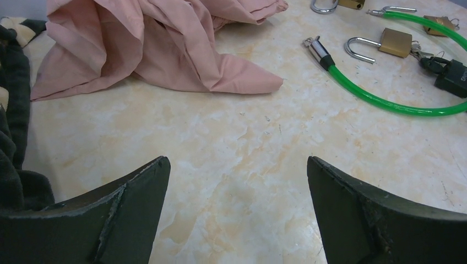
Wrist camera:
How far ahead of your fingertips is the black padlock located at (451, 80), counting only the way the gripper faces?
Only counting the approach direction, the black padlock located at (451, 80) is forward of the fingertip plane by 22.9 cm.

Please say if the black padlock located at (451, 80) is on the left or right of the tool.
For alignment with the black padlock located at (451, 80), the direction of travel is right.

